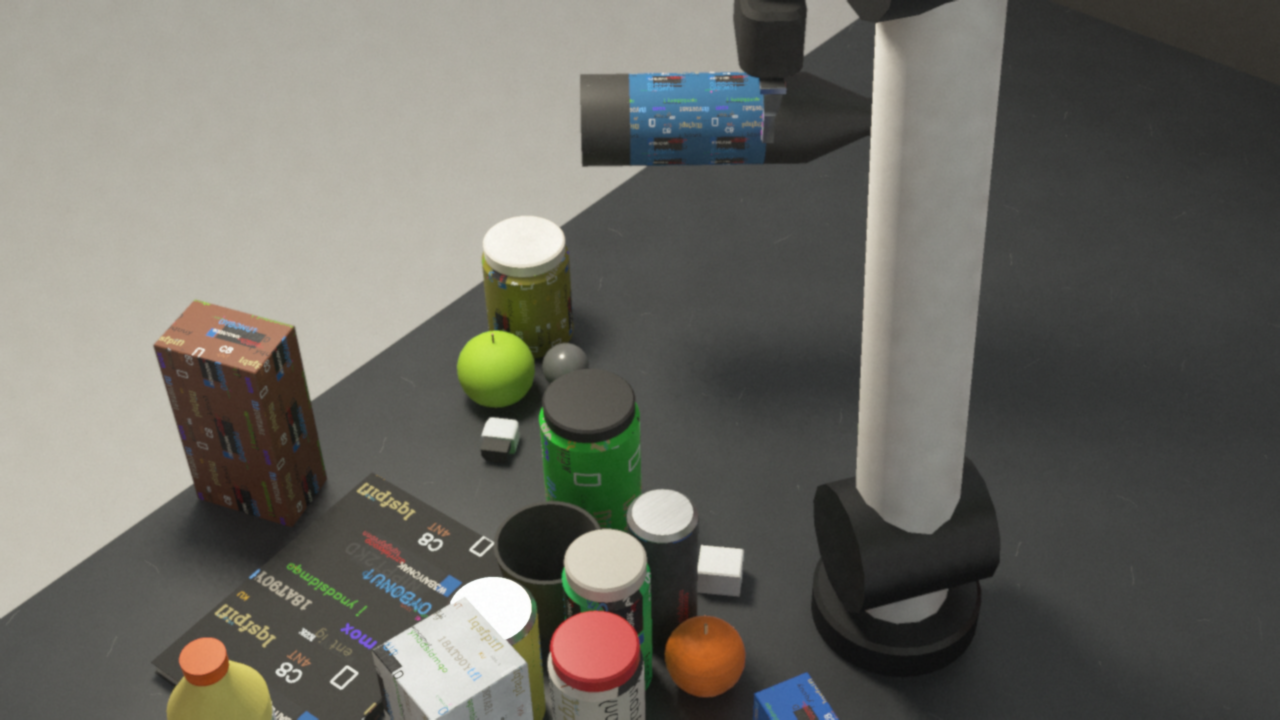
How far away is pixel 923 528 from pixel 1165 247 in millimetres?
604

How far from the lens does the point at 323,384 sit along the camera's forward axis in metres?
2.456

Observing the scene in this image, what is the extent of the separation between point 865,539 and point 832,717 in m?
0.132

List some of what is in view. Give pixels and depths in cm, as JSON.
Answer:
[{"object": "plug", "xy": [499, 439], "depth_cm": 143.7}, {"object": "can", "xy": [668, 557], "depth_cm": 120.9}]

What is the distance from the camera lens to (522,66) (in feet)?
10.149

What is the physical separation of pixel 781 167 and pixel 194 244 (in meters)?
1.304

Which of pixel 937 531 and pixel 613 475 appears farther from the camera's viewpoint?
pixel 613 475

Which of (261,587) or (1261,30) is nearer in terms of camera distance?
(261,587)

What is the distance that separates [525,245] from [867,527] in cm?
45.6

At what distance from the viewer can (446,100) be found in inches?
118.62

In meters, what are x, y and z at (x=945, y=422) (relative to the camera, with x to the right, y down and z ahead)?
(0.212, 0.043, 1.136)

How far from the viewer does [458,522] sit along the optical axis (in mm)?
1370

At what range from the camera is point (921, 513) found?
1182 millimetres

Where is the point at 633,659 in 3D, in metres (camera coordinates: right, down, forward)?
(-0.004, 0.205, 1.122)

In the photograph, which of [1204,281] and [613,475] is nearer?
[613,475]

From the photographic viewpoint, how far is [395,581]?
132.5 centimetres

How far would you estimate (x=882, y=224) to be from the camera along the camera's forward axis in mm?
1053

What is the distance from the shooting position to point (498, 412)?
1487 mm
